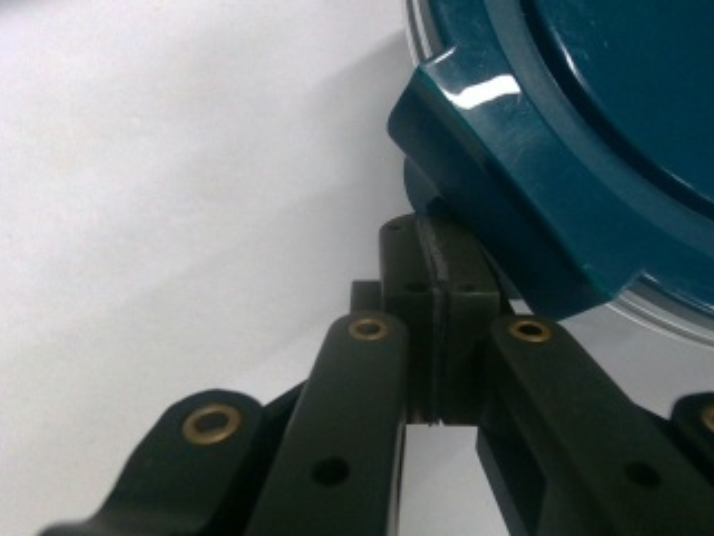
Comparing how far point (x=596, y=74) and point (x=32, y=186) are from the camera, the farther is point (x=32, y=186).
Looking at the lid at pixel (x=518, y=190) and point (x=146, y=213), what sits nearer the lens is the lid at pixel (x=518, y=190).
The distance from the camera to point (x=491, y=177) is 87 millimeters.
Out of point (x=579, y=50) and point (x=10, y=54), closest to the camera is point (x=579, y=50).
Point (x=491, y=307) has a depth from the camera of 81 millimeters.
